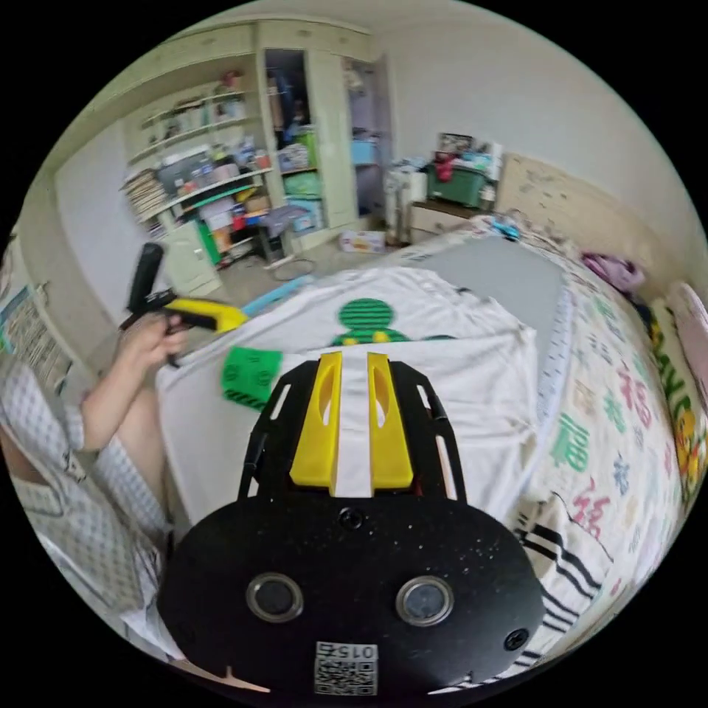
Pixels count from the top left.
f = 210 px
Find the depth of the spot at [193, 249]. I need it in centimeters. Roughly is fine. 143 centimeters
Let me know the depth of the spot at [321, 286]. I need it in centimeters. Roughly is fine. 61 centimeters
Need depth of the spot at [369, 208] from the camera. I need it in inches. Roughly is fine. 100 inches
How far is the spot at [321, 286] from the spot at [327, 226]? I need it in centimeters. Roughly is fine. 216 centimeters
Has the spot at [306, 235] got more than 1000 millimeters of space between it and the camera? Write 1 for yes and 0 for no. 1
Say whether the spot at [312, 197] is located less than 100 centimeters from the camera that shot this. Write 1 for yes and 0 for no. 0
